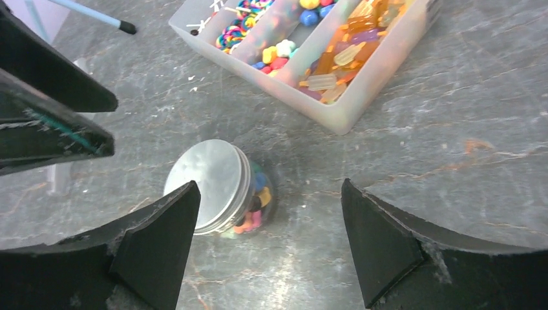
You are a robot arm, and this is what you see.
[INFO] depth reading for the spot at pixel (395,246) (centimeters): 8.4
[INFO] line length the spot at pixel (395,246) to the spot at pixel (398,32) (centimeters): 22.1
[INFO] the spot at pixel (21,77) observed depth (centimeters): 18.8
[INFO] farther one between the spot at pixel (420,232) and the spot at pixel (277,257): spot at pixel (277,257)
[INFO] estimated depth of the spot at pixel (203,267) (centimeters): 28.5
[INFO] viewer distance to the spot at pixel (208,287) (centimeters): 27.5
